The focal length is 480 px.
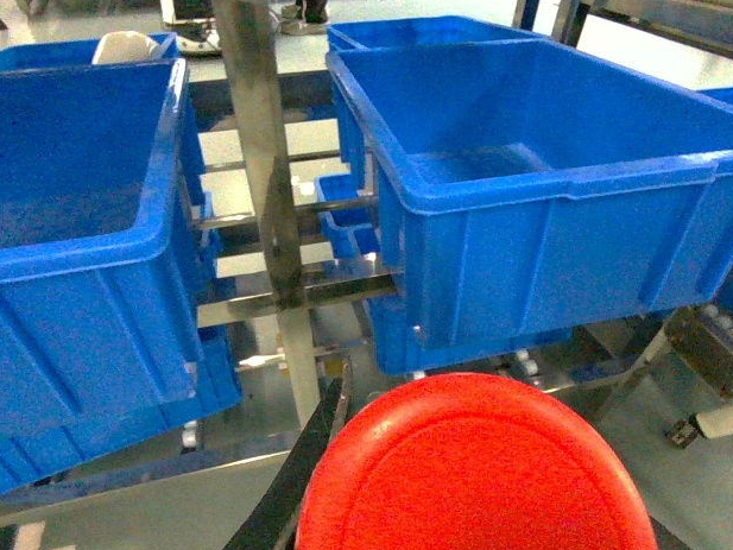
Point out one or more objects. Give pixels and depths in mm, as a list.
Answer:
- red button (481, 476): 60 mm

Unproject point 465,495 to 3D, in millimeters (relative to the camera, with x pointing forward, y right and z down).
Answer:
(61, 13, 29)

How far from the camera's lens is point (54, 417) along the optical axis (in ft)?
1.206

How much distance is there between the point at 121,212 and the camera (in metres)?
0.667

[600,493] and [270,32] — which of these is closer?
[600,493]

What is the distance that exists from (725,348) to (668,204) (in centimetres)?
67.6

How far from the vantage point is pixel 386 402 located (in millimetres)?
63

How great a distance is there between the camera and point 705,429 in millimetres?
1042

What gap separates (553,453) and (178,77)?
64.9 cm

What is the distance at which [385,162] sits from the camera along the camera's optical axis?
385mm

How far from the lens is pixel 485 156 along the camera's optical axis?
0.805 metres

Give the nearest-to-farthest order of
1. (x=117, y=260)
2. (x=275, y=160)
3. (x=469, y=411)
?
(x=469, y=411)
(x=117, y=260)
(x=275, y=160)

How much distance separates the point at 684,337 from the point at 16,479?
123.3 cm

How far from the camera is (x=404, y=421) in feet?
0.201

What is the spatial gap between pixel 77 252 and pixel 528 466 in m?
0.300

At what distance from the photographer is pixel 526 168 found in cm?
77.1

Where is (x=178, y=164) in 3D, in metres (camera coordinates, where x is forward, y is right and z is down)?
(0.431, -0.166, -0.098)

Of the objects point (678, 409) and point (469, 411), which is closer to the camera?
point (469, 411)
